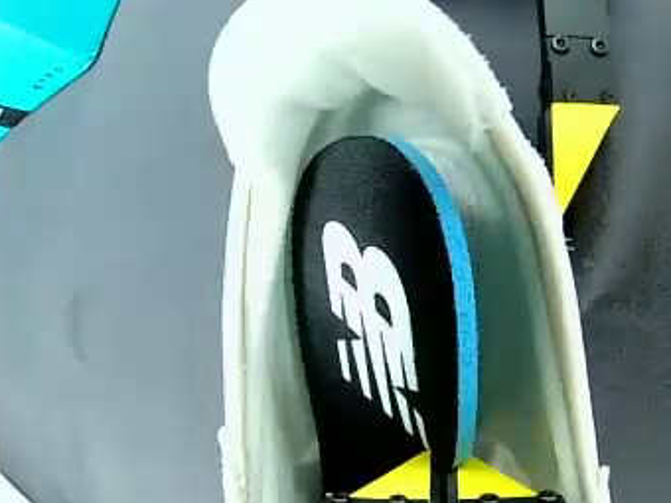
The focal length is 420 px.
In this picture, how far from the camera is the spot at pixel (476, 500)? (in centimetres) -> 7.6
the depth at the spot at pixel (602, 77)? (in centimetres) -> 9.3
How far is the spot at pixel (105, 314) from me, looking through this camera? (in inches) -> 9.3
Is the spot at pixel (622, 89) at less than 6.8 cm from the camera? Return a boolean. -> False
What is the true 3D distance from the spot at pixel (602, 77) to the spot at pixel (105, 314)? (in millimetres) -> 277
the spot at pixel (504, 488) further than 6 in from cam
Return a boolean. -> False
